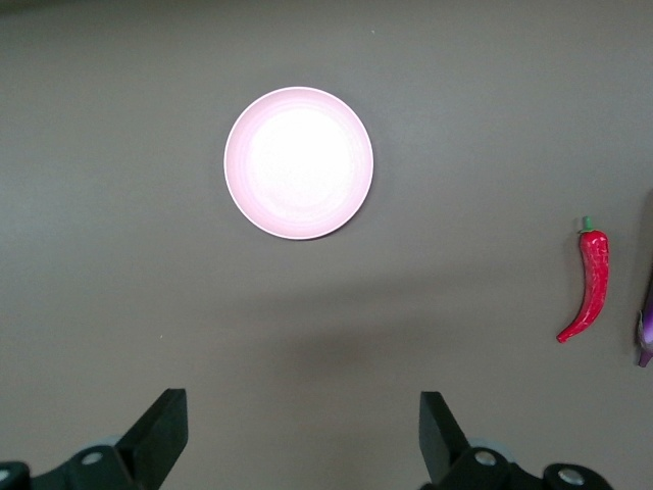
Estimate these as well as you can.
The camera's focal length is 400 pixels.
Give me the width of the pink plate near x=300, y=164, please. Answer: 7.8 in
In three-dimensional space, how far apart are the chili near x=590, y=285 and the pink plate near x=300, y=164? Answer: 16.7 in
